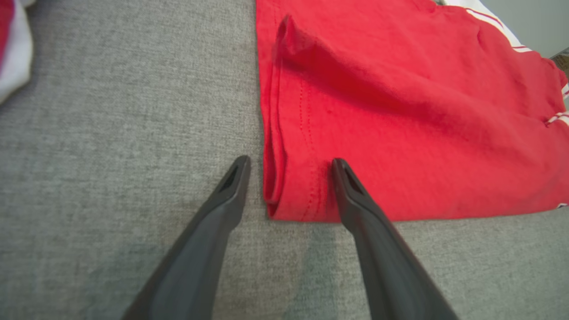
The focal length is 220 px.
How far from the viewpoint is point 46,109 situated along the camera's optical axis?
7.2 centimetres

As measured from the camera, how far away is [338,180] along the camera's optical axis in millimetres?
89

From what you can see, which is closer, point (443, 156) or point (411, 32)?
point (443, 156)

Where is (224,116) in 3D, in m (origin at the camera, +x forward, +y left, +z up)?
(0.094, 0.026, 0.016)

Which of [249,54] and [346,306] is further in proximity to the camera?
[249,54]

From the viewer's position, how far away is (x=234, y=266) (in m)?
0.077

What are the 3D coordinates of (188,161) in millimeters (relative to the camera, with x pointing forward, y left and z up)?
(83, 37, -3)

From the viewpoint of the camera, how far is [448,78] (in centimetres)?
16.9

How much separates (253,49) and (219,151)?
5.9 cm

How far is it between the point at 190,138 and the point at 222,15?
2.89 inches

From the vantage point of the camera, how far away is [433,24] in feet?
0.622

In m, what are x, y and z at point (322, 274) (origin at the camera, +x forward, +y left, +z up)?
(0.087, -0.016, -0.049)

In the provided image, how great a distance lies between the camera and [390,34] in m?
0.161

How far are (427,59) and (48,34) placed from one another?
226 mm

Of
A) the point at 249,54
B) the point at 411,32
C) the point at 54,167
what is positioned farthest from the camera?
the point at 411,32

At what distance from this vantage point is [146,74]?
89 millimetres

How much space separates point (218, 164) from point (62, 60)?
73 millimetres

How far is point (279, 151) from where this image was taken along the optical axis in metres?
0.094

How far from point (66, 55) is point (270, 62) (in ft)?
0.280

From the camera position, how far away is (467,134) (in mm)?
139

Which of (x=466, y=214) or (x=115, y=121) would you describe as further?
(x=466, y=214)

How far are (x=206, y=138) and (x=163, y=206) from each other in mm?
30

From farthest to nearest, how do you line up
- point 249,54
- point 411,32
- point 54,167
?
point 411,32 → point 249,54 → point 54,167
